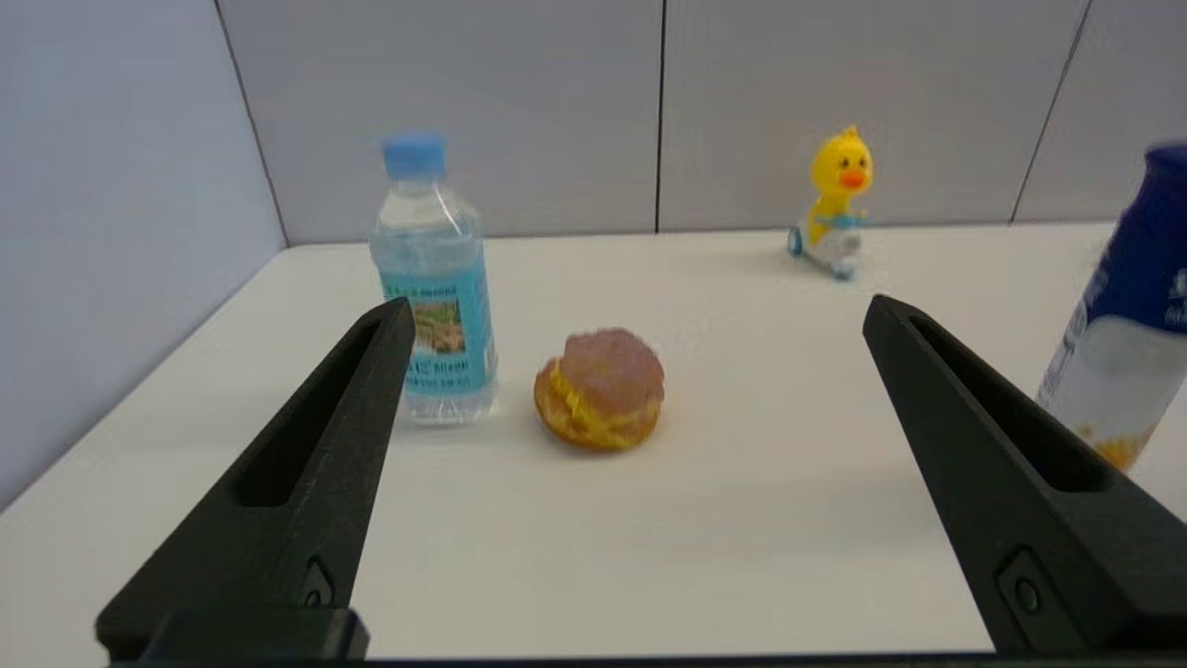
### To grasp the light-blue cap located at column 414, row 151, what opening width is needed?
Roughly 30 mm

